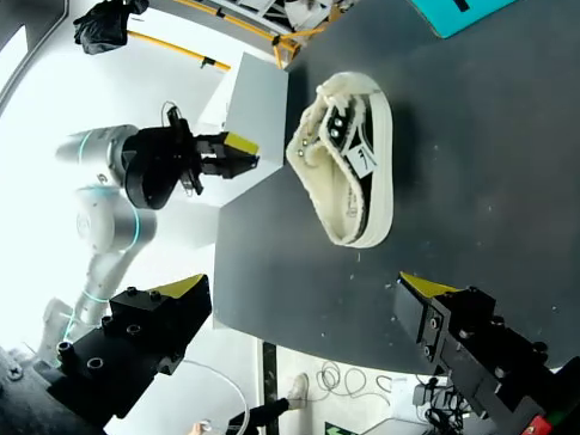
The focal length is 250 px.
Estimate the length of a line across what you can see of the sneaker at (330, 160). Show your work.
Actual size ≈ 12.5 cm
Edge pixels: (290, 161), (391, 160)
Size in the image = √((391 - 290)² + (161 - 160)²) = 101 px
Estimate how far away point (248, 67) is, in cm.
54.8
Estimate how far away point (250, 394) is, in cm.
138.5
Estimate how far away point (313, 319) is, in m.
0.347
